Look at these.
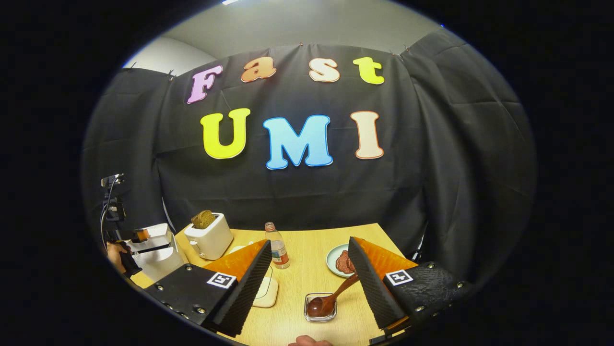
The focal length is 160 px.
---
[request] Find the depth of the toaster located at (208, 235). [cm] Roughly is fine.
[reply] 47 cm
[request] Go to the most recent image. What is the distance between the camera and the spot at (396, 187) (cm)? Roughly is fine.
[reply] 80 cm
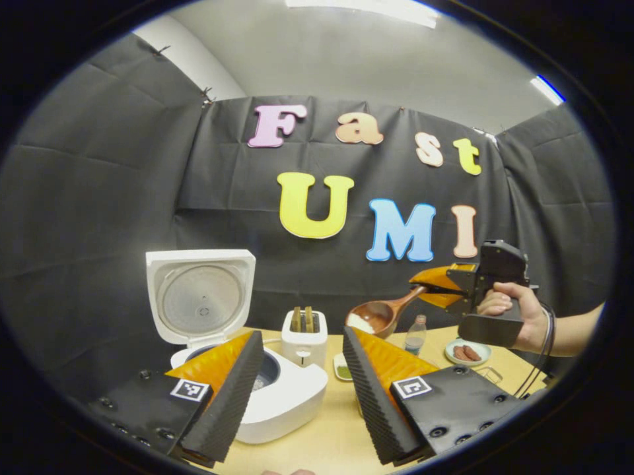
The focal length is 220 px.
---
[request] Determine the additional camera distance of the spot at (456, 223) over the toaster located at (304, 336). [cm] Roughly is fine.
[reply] 40 cm
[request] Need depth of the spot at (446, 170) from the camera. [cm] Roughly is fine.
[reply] 96 cm
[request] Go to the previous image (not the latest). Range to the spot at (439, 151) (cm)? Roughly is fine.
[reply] 63 cm
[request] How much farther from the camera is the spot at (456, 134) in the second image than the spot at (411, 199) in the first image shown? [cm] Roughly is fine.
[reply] 19 cm
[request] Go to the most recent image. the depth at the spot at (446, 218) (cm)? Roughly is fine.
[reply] 96 cm
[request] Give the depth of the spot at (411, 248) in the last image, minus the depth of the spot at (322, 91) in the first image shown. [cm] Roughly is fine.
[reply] 20 cm
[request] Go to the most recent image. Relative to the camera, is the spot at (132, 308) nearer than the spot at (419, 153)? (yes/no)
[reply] Yes
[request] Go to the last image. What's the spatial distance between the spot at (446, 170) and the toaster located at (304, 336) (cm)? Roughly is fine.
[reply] 115 cm
